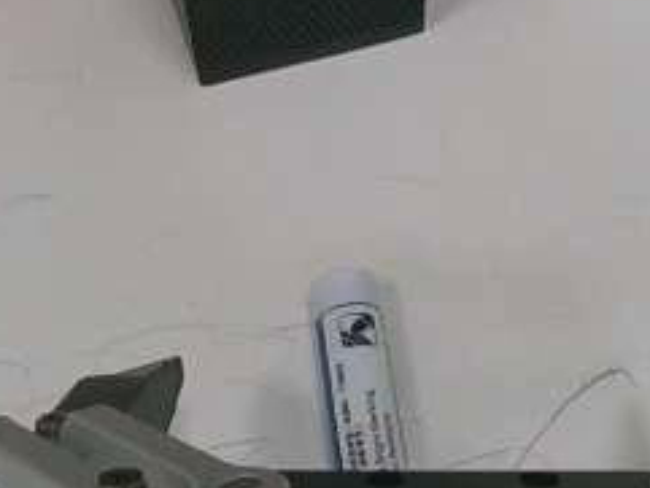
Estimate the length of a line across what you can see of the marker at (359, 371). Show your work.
True size ≈ 1.7 cm
Edge pixels: (318, 376), (393, 367)
Apparent size = √((393 − 318)² + (376 − 367)²) = 76 px
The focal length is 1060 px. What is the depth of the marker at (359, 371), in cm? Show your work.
Distance = focal length × true size / apparent size = 1060 × 1.7 / 76 = 23.7 cm
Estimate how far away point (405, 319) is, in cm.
26.2
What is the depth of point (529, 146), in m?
0.299
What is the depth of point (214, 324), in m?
0.261
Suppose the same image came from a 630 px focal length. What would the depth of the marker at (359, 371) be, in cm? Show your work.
Distance = focal length × true size / apparent size = 630 × 1.7 / 76 = 14.1 cm
